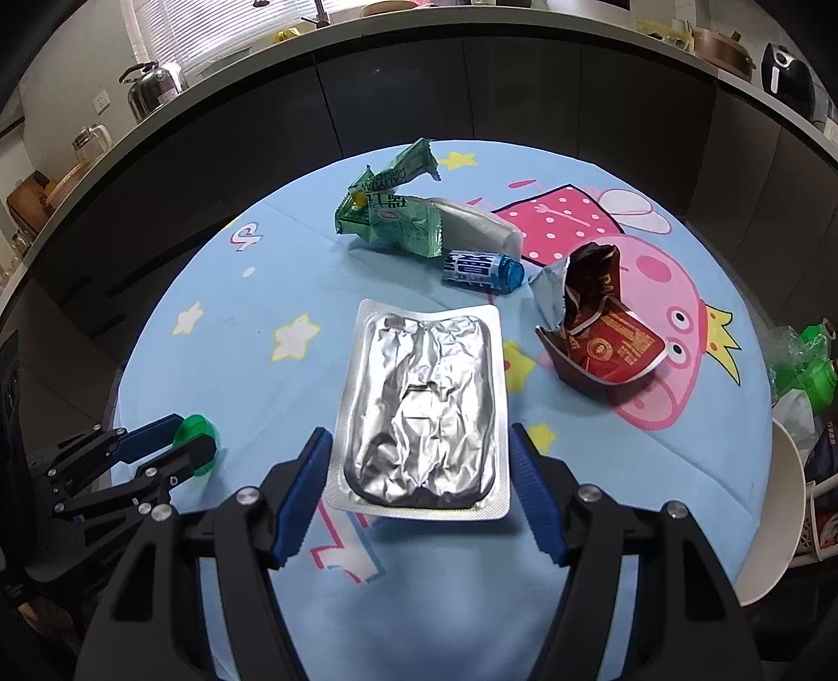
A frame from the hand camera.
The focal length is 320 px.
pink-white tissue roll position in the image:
Not in this picture
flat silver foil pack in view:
Yes
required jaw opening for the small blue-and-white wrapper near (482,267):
0.9 inches
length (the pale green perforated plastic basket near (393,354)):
No pale green perforated plastic basket in view
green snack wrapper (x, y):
(390,214)
